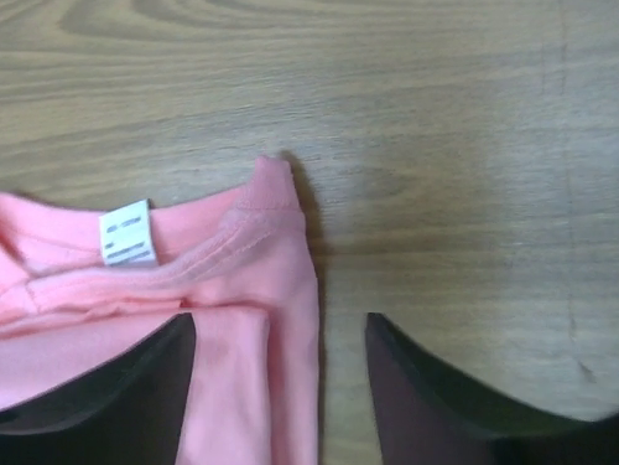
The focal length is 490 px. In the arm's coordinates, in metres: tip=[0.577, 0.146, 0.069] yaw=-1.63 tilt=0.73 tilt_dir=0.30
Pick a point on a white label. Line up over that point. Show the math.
White label: pixel (125, 236)
Going straight down, the gripper lands at: (316, 289)
Gap right in the image ≈ -0.082 m
Gap up in the image ≈ 0.019 m
Image right, in the arm's axes = (cos(yaw), sin(yaw)) = (cos(-1.63), sin(-1.63)) = (-0.059, -0.998)
Image up, in the arm's axes = (-sin(yaw), cos(yaw)) = (0.998, -0.059)
Move = gap right × image right + gap up × image up = -0.082 × (-0.059, -0.998) + 0.019 × (0.998, -0.059) = (0.024, 0.081) m
New position = tip + move = (0.577, 0.146) + (0.024, 0.081) = (0.601, 0.227) m
Distance to move = √(0.024² + 0.081²) = 0.084 m
Lined up before moving (within 0.02 m)? 0.084 ≥ 0.02, so no
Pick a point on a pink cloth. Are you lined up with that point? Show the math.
Pink cloth: pixel (12, 306)
Going straight down, the gripper lands at: (316, 289)
Gap right in the image ≈ -0.150 m
Gap up in the image ≈ -0.017 m
Image right, in the arm's axes = (cos(yaw), sin(yaw)) = (cos(-1.63), sin(-1.63)) = (-0.059, -0.998)
Image up, in the arm's axes = (-sin(yaw), cos(yaw)) = (0.998, -0.059)
Move = gap right × image right + gap up × image up = -0.150 × (-0.059, -0.998) + (-0.017) × (0.998, -0.059) = (-0.008, 0.151) m
New position = tip + move = (0.577, 0.146) + (-0.008, 0.151) = (0.569, 0.297) m
Distance to move = √((-0.008)² + 0.151²) = 0.151 m
Lined up (within 0.02 m)? 0.151 ≥ 0.02, so no
